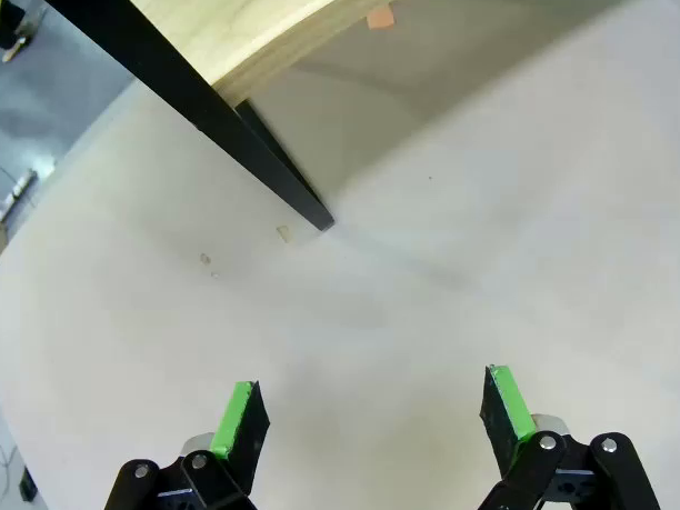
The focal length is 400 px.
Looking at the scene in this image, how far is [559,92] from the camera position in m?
0.24

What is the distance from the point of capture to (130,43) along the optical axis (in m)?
0.07

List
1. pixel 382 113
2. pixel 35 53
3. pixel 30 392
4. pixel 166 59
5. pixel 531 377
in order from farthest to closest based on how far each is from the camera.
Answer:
1. pixel 35 53
2. pixel 30 392
3. pixel 382 113
4. pixel 531 377
5. pixel 166 59

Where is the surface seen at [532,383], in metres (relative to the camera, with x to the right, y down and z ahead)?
(0.116, 0.077, 0.215)

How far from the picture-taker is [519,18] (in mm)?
249

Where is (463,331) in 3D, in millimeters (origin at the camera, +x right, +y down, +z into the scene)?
(73, 45, 228)

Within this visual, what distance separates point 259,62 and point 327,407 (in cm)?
20.0

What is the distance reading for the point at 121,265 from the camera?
282 mm

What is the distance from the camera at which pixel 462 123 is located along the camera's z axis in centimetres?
24.6

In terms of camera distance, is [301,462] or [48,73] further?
[48,73]

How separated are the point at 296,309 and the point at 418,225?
92 mm

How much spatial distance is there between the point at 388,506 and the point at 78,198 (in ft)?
1.14

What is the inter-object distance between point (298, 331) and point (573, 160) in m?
0.21

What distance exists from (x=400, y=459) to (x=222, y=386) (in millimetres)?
125

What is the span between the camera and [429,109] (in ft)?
0.83

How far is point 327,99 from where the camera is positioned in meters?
0.27

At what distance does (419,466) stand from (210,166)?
24.7 cm

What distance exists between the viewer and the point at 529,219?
0.753 feet

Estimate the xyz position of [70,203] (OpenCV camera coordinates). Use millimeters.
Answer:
(-242, -47, 305)

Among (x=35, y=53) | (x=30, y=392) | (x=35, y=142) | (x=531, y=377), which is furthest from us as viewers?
(x=35, y=53)

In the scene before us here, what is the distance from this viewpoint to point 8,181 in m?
1.57

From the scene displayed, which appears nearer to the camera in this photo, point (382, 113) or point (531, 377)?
point (531, 377)

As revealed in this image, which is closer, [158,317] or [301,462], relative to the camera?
[301,462]
